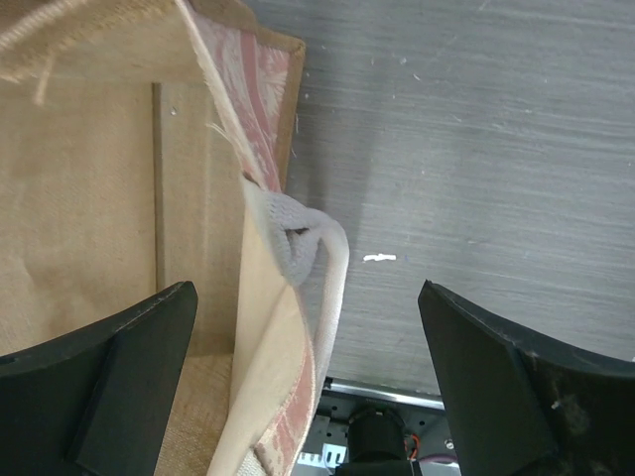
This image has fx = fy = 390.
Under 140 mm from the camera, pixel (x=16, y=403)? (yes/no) yes
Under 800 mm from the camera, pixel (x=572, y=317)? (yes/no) yes
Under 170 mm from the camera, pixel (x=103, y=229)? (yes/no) no
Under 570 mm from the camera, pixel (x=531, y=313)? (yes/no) yes
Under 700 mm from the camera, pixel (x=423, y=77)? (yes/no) yes
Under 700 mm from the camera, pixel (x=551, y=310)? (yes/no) yes
